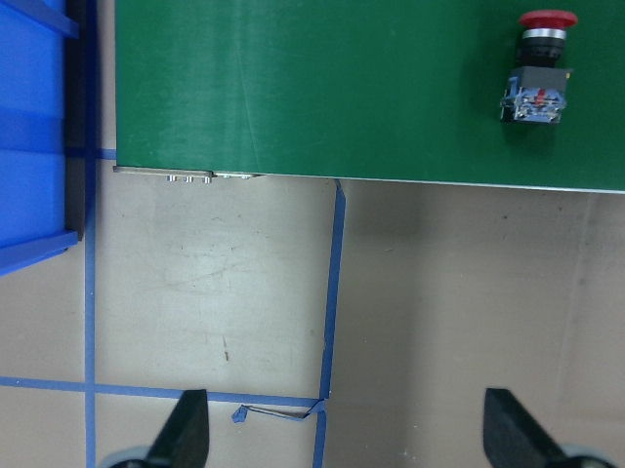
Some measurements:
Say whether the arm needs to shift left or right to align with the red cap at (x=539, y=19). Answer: Right, judging by the image.
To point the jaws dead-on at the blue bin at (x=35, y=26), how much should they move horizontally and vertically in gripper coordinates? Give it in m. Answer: It's 0.237 m left and 0.200 m up in the gripper's frame.
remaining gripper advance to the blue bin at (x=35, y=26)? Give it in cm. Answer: Close to 22.0 cm.
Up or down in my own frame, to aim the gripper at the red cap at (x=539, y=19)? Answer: In the gripper's frame, the vertical direction toward the red cap at (x=539, y=19) is up.
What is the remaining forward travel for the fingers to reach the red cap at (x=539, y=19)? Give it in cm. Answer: 18.8 cm forward.
